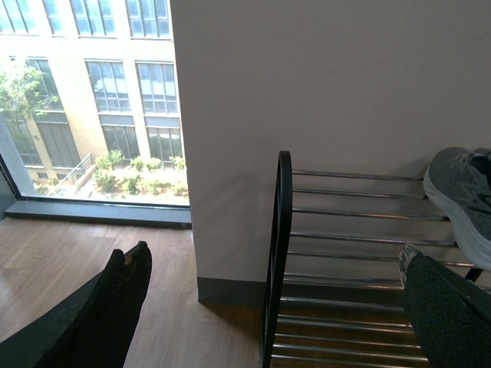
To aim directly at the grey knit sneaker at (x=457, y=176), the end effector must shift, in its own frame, down.
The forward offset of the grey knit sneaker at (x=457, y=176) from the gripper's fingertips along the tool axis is 29.2 centimeters.
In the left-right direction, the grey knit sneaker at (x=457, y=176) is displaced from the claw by 28.4 centimeters to the right.
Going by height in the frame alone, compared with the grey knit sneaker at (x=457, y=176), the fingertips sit lower.
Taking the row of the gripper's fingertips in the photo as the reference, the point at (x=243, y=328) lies below it.
